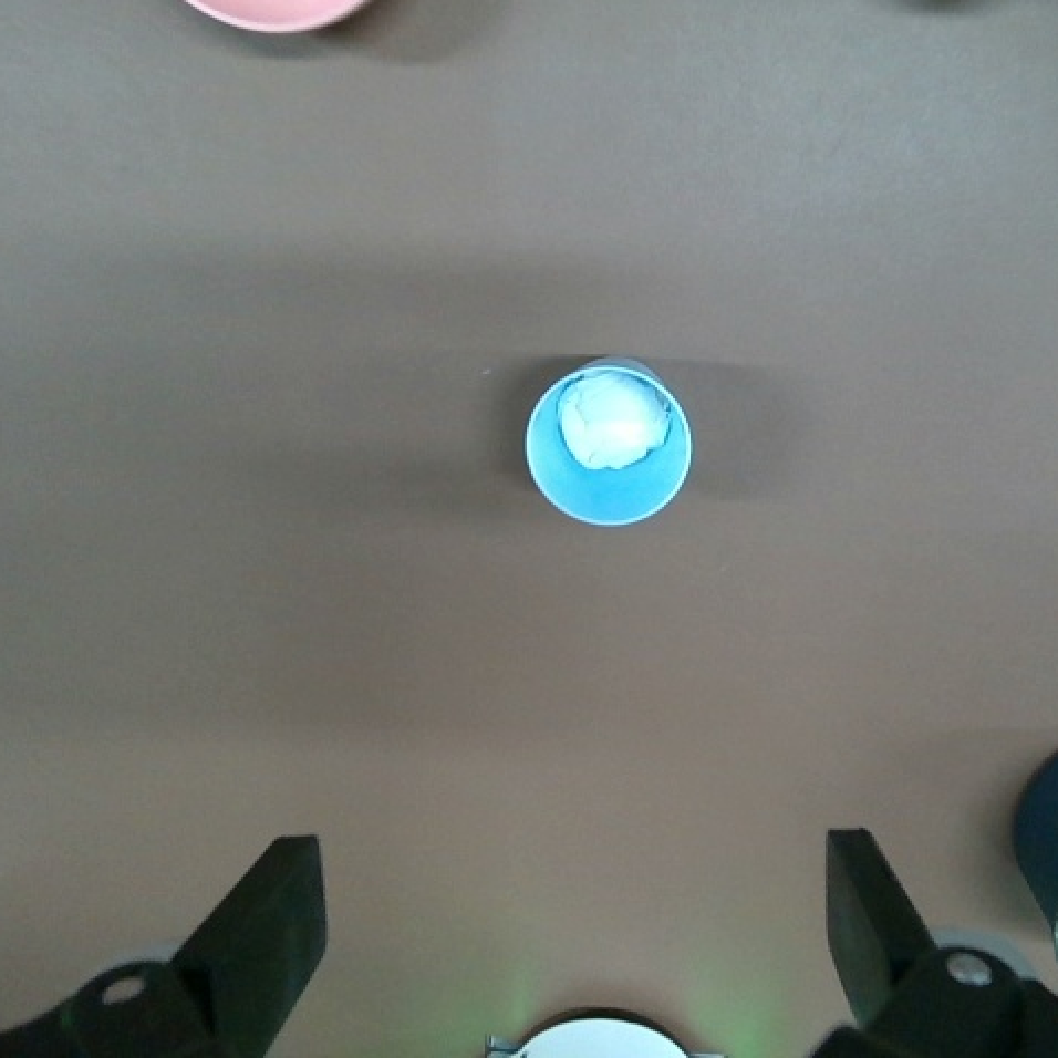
**Wider than 1.4 in? I mean the paler cup. Write 1 for yes and 0 for no.**
1

**Report the depth value at the paler cup.**
18.0 in

